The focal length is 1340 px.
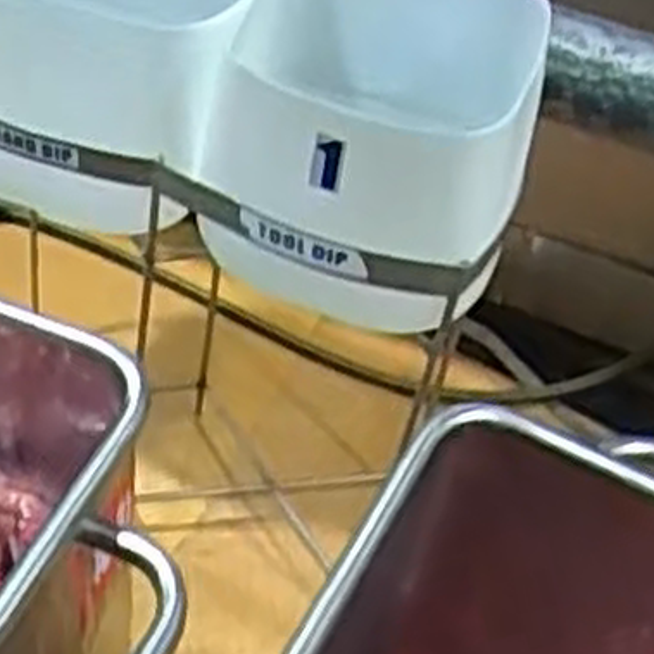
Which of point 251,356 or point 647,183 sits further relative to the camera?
point 251,356

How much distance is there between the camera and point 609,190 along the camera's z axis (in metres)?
1.56

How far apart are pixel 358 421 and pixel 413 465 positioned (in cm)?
81.5

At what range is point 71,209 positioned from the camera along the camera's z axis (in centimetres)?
133.0

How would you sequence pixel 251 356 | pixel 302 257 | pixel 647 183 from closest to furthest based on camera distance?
pixel 302 257
pixel 647 183
pixel 251 356

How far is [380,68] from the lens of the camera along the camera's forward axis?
4.124 ft

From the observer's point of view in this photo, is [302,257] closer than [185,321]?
Yes

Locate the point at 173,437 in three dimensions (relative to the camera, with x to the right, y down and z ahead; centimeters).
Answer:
(-18.7, 13.4, 162.7)

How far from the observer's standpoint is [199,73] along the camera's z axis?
1.20 m

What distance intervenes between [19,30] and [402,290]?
42.9 cm

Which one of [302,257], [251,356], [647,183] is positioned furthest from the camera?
[251,356]

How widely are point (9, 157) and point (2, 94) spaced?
0.232ft

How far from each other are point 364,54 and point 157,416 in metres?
0.58

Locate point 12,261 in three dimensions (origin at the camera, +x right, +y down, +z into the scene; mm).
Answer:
(-444, -92, 1858)

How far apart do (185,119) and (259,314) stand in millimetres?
585

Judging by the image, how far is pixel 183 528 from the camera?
1625 millimetres

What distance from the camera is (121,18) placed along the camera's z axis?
3.940 feet

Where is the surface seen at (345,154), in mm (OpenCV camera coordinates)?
(15, -143, 1109)

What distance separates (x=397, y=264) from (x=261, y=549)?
0.60 meters

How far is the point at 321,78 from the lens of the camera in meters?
1.27

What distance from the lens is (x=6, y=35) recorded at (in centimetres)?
122.1

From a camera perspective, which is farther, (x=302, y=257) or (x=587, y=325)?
(x=587, y=325)

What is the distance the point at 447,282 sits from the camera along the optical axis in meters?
1.21
